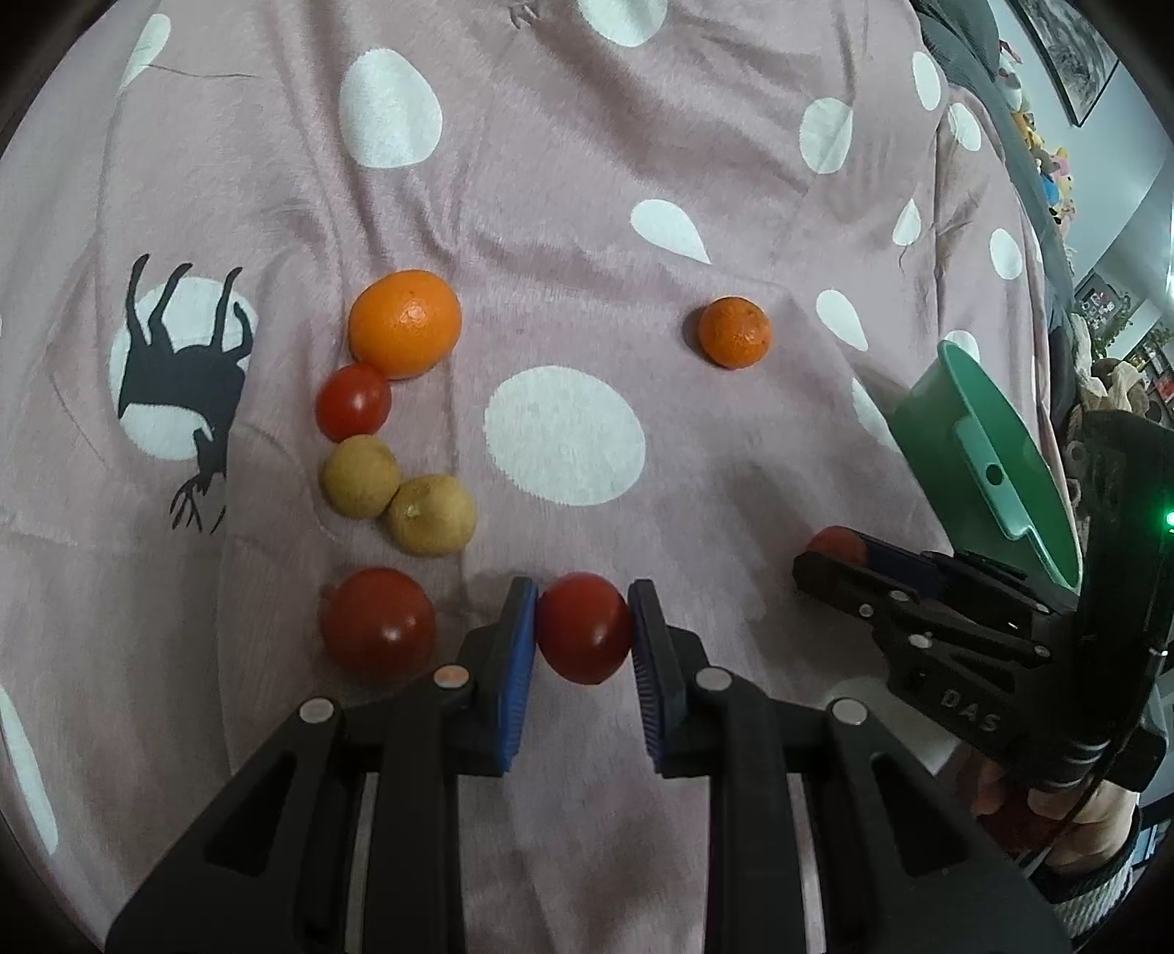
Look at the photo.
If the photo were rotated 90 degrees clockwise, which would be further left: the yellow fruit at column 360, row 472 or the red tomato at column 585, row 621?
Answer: the red tomato
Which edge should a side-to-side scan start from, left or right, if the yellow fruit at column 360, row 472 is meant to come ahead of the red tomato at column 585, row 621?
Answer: left
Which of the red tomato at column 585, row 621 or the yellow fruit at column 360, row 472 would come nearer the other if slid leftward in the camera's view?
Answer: the red tomato
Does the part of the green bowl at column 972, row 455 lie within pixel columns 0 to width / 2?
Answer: no
